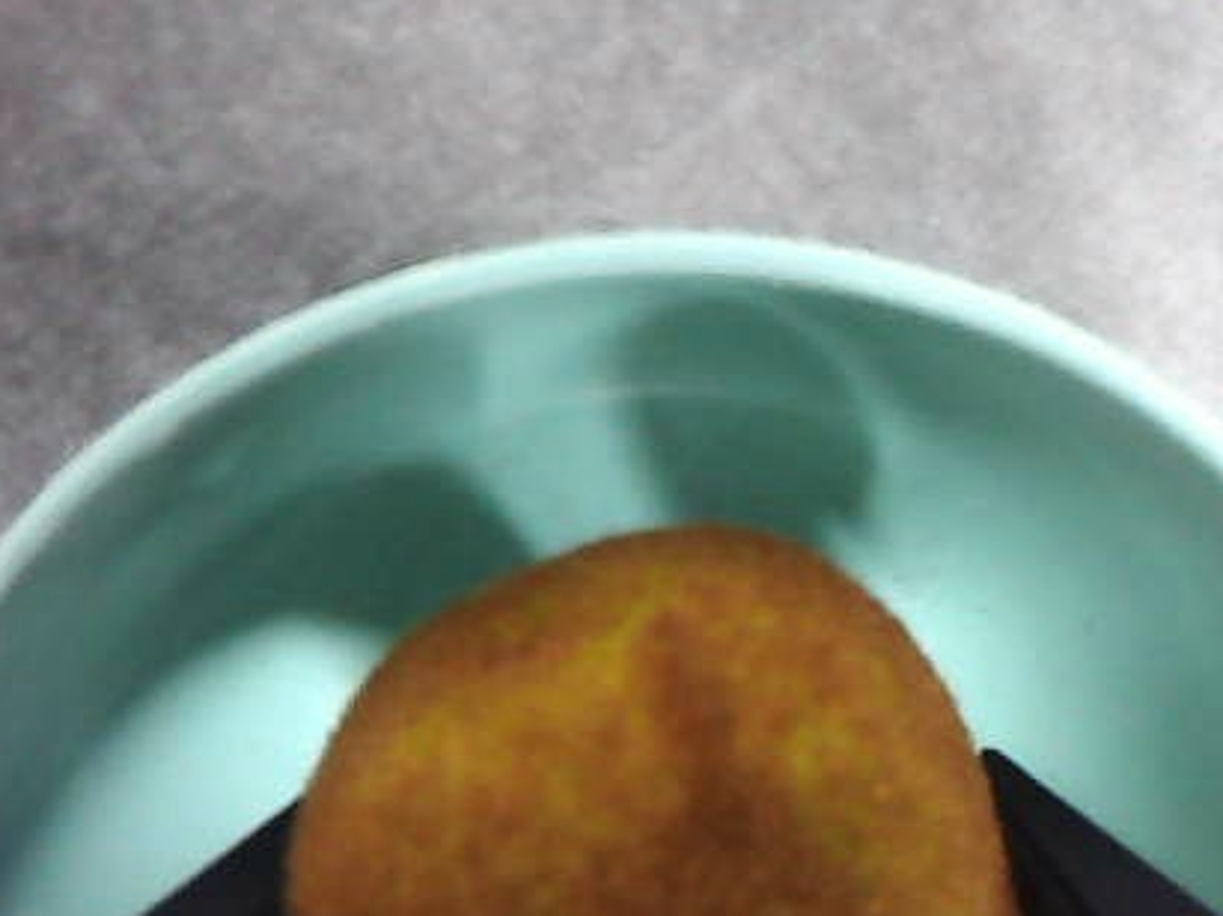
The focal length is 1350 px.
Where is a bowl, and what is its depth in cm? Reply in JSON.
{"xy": [1135, 611], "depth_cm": 11.7}
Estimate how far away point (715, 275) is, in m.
0.135
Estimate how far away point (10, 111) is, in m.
0.140
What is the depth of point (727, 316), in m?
0.138
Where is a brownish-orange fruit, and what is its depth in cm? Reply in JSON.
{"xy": [650, 887], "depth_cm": 7.9}
